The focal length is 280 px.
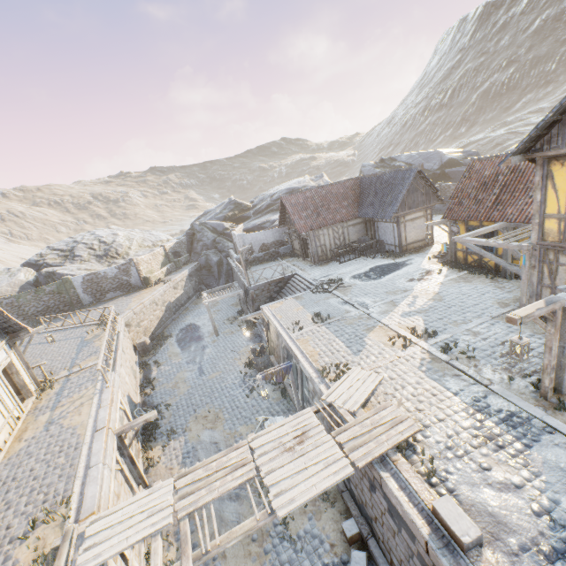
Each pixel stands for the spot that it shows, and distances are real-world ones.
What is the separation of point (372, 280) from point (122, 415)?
1521cm

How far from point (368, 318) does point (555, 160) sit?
28.1 ft

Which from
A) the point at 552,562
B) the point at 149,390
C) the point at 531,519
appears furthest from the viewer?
the point at 149,390

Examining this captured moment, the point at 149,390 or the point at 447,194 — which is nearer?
the point at 149,390

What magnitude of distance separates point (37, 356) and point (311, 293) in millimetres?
18244

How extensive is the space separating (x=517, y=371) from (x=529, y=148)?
23.4ft

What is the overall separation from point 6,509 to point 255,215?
3850 cm

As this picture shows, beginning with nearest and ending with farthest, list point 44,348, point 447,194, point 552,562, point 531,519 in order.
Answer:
1. point 552,562
2. point 531,519
3. point 44,348
4. point 447,194

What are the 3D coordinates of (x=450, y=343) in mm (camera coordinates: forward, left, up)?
(10617, -6287, -2273)

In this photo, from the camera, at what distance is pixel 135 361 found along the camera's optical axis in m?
21.0

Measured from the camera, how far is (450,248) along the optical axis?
17219 mm

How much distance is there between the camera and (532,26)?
77.2 metres

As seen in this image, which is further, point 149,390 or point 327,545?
point 149,390

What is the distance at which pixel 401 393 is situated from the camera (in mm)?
8906

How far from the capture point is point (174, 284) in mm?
29609

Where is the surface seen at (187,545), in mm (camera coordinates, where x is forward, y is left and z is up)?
(6031, 2045, -5588)

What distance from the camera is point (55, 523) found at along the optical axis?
736cm

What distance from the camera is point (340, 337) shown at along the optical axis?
12.6 metres

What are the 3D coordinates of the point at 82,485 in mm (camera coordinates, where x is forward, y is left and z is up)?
(8281, 5862, -5913)

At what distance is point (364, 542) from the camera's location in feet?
27.1

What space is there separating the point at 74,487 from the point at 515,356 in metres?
12.3

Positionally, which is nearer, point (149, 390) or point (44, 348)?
point (149, 390)

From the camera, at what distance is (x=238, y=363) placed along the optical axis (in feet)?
60.8
